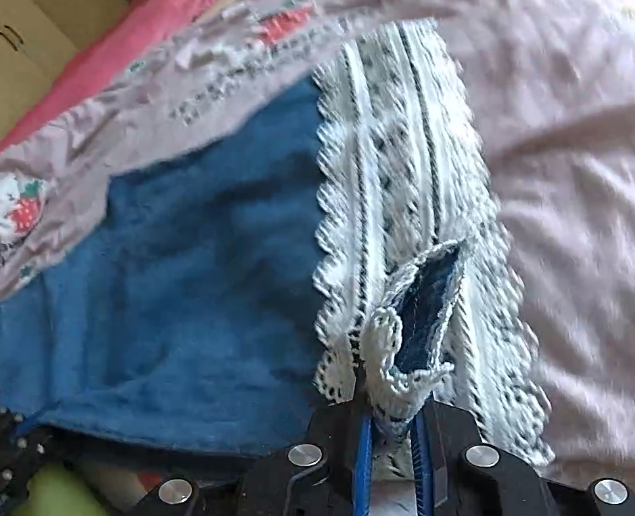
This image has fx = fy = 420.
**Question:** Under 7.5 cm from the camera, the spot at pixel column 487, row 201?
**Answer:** no

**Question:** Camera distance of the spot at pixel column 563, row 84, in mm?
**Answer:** 154 mm

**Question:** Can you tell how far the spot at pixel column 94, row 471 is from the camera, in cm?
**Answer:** 23.7 cm

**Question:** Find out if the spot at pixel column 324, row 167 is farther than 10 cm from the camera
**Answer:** yes

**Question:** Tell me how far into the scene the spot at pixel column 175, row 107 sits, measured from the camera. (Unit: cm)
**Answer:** 43.6 cm

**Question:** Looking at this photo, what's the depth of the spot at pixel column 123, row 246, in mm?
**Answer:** 277 mm

